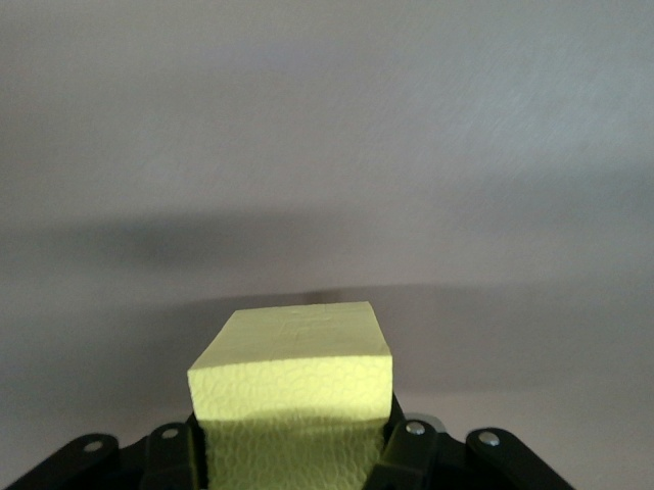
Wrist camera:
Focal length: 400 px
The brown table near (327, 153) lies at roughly 20.9 cm from the camera.
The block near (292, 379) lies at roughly 11.7 cm from the camera.
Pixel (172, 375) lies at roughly 23.8 cm from the camera.
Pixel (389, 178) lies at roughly 20.9 cm from the camera.
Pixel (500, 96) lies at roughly 19.9 cm from the camera.
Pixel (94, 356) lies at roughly 24.0 cm from the camera.
